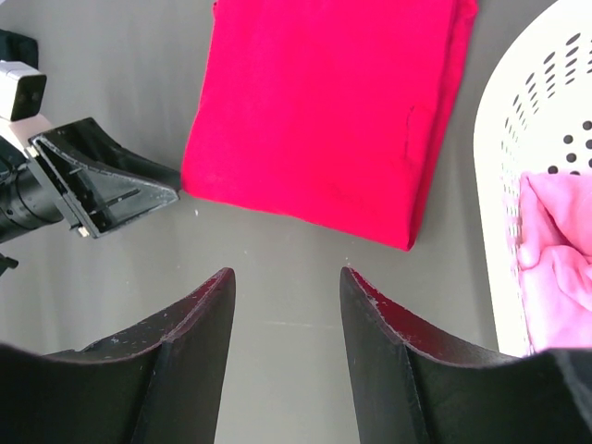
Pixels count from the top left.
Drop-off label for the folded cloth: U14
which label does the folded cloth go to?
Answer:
Label U14
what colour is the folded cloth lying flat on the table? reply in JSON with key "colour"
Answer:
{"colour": "red"}
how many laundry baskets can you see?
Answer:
There is one basket in view.
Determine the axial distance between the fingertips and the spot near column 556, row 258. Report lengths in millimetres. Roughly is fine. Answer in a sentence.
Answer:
The spot near column 556, row 258 is 30 millimetres ahead.
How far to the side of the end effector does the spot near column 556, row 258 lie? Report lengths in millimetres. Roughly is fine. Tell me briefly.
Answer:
144 millimetres to the right.
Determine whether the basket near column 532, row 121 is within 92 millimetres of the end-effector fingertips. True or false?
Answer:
false
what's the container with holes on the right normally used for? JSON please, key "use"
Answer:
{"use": "holding laundry or other household items"}
